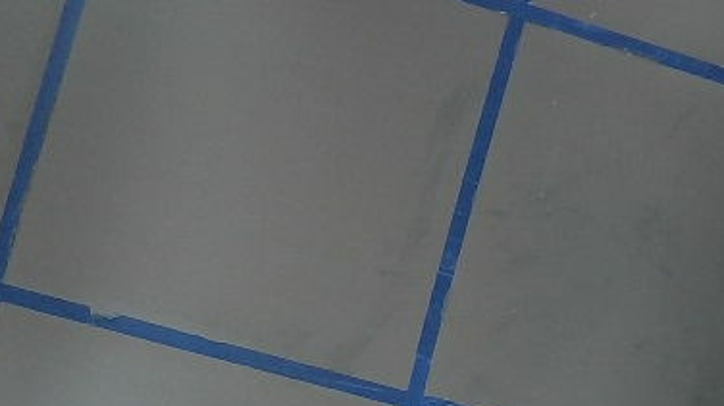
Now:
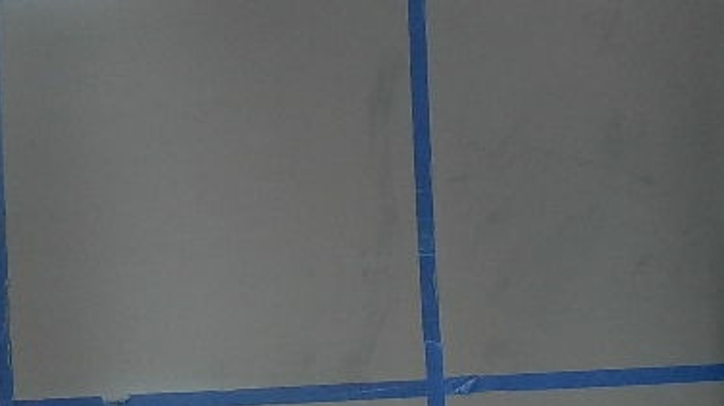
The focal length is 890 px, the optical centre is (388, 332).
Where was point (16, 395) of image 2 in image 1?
[5, 278]
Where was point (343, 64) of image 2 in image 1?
[425, 70]
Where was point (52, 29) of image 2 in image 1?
out of view
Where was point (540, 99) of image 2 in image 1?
[594, 165]
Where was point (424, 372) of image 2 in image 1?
[407, 383]
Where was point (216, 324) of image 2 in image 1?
[225, 273]
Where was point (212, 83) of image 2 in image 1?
[297, 45]
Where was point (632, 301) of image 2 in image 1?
[619, 379]
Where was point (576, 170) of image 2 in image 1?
[607, 241]
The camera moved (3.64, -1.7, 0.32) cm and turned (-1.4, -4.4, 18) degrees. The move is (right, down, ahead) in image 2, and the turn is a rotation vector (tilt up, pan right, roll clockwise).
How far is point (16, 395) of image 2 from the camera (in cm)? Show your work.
Match in image 1: (5, 278)
Lens distortion: small
With the camera's turn undone = (5, 278) rotated by (1.4, 4.4, -18) degrees = (81, 366)
Shift in x = 81 - 16 = 65 px
Pixels from centre = 81 - 388 = -307 px
Depth = (focal length × move right - pixels from centre × move ahead) / shift = (890 × 3.64 - (-307) × 0.32) / 65 = (3239.6 - (-98.24)) / 65 = 3337.84 / 65 = 51.4 cm
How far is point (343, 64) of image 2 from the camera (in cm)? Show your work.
Match in image 1: (425, 70)
Lens distortion: small
With the camera's turn undone = (425, 70) rotated by (1.4, 4.4, -18) degrees = (406, 37)
Shift in x = 406 - 343 = 63 px
Pixels from centre = 406 - 388 = 18 px
Depth = (focal length × move right - pixels from centre × move ahead) / shift = (890 × 3.64 - 18 × 0.32) / 63 = (3239.6 - 5.76) / 63 = 3233.84 / 63 = 51.3 cm
